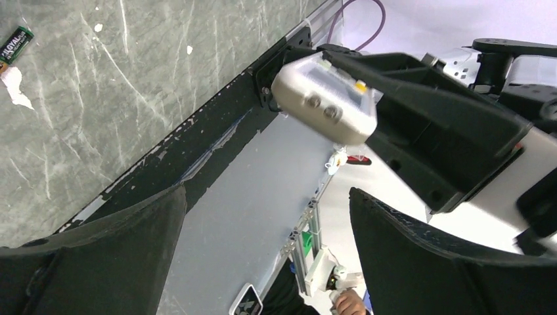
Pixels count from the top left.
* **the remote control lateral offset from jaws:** right by 2.6 centimetres
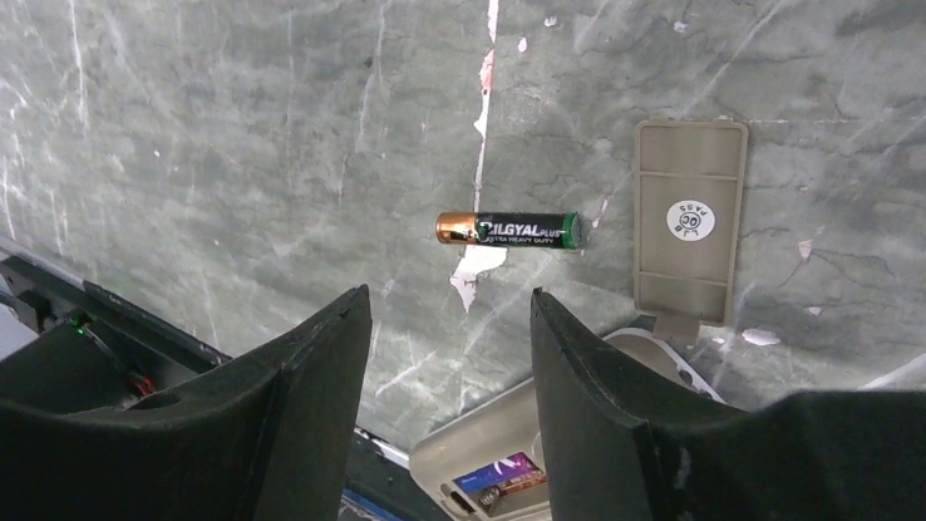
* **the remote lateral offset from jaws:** right by 1.4 centimetres
